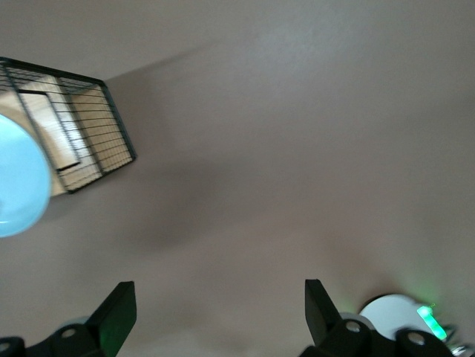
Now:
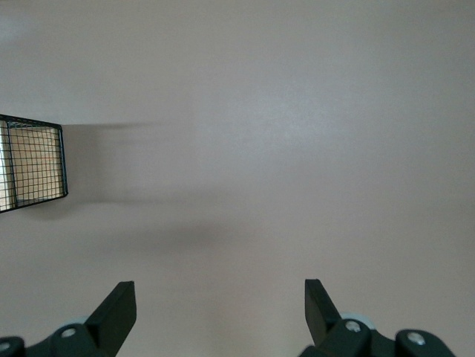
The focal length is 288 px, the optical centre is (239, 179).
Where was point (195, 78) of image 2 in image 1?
out of view
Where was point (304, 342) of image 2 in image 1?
[424, 235]
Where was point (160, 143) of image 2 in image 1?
[221, 66]
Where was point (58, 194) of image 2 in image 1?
[128, 158]
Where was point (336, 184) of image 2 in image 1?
[431, 51]
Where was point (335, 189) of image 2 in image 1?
[431, 58]
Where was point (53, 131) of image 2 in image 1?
[100, 88]
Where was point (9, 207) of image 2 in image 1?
[97, 175]
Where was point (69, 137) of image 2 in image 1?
[117, 91]
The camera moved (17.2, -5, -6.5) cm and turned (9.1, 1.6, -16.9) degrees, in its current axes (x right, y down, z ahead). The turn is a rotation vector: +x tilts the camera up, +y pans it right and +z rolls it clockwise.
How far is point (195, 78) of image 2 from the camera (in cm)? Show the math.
Same point in image 1: out of view, so can't triangulate
Depth ≈ 61.0 cm
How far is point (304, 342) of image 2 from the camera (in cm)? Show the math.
Same point in image 1: (424, 235)
Lens distortion: small
Without the rotation = (424, 235) rotated by (-9.1, -1.6, 16.9) degrees = (392, 336)
Shift in x = 392 − 304 = 88 px
Pixels from centre = 392 − 239 = 153 px
Depth = (focal length × move right − pixels from centre × move ahead) ÷ shift = (288 × 17.2 − 153 × (-6.5)) ÷ 88 = (4953.6 − (-994.5)) ÷ 88 = 5948.1 ÷ 88 = 67.6 cm
